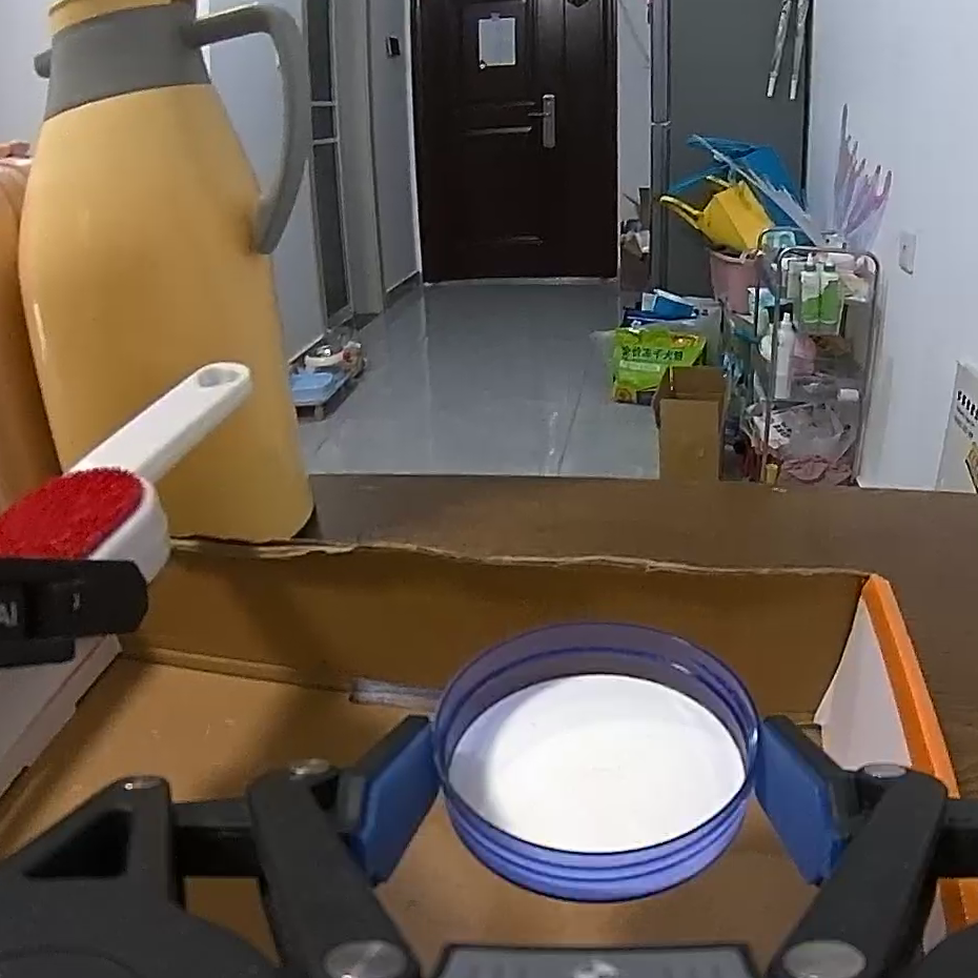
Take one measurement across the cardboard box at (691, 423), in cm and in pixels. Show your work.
Actual size ~ 17.1 cm
Opposite edges: (656, 421), (722, 426)
Size in pixels = sqrt((722 - 656)**2 + (426 - 421)**2) = 66 px
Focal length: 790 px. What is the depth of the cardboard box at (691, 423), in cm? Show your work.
Depth = focal length * actual size / size in pixels = 790 * 17.1 / 66 = 204.7 cm
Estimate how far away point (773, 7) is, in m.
2.232
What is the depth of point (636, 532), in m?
0.414
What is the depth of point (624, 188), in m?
4.131
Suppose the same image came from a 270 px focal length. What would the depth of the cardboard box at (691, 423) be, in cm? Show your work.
Depth = focal length * actual size / size in pixels = 270 * 17.1 / 66 = 70.0 cm
